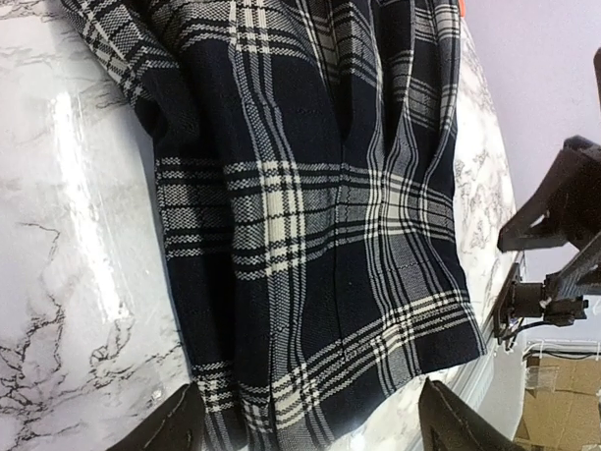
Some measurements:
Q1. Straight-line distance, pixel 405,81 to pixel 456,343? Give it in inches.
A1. 6.6 inches

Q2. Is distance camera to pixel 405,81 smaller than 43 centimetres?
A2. Yes

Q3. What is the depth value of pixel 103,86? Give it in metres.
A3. 0.111 metres

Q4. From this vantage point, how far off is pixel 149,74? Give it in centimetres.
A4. 9.2 centimetres

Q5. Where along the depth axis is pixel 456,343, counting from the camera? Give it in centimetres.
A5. 18.4 centimetres

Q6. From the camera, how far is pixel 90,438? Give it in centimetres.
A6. 9.3 centimetres

